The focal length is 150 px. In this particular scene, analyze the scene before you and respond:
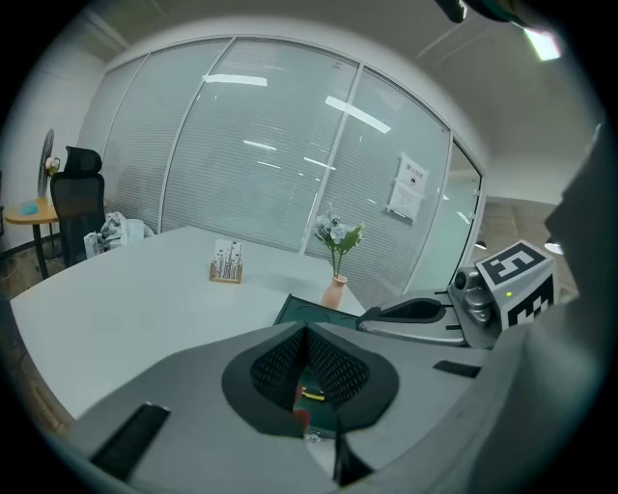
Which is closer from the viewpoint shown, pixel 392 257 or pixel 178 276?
pixel 178 276

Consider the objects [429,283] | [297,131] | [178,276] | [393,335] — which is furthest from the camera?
[429,283]

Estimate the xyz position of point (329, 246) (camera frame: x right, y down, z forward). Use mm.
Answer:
(60, 0, 427)

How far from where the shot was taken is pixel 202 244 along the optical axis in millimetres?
644

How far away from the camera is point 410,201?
41.42 inches

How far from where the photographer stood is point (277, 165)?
86.0 cm

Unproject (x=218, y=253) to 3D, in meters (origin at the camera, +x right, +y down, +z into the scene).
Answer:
(-0.294, 0.022, 0.429)

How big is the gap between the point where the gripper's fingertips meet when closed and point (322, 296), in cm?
46.7

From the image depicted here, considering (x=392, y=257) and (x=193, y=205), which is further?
(x=392, y=257)

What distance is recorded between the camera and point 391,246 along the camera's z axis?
3.749 ft

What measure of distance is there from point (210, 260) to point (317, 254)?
27.67 inches

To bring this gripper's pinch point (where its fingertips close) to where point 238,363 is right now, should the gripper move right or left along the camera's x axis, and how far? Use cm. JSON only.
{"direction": "left", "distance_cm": 3.7}

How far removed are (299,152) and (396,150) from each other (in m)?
0.768

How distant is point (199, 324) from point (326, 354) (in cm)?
33.5

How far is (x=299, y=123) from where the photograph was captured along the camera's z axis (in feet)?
2.628

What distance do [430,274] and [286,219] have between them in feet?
5.597

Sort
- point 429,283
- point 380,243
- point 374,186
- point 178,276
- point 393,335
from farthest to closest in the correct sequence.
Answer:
point 429,283 > point 380,243 > point 374,186 > point 178,276 > point 393,335

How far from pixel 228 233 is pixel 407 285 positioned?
165.4 centimetres

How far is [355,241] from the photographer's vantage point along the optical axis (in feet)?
1.257

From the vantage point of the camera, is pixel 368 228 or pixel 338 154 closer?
pixel 338 154

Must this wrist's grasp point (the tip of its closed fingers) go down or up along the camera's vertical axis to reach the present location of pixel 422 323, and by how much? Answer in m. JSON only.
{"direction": "down", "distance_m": 0.018}

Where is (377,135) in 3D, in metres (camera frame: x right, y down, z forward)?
(0.509, -0.838, 0.884)

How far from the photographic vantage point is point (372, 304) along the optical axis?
1.276 m

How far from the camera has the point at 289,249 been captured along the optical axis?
1.016 meters

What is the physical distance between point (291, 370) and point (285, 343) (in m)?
0.022

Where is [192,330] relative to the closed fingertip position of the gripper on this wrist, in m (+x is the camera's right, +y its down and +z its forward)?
(-0.256, 0.125, 0.124)

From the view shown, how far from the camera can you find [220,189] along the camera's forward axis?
0.845 metres
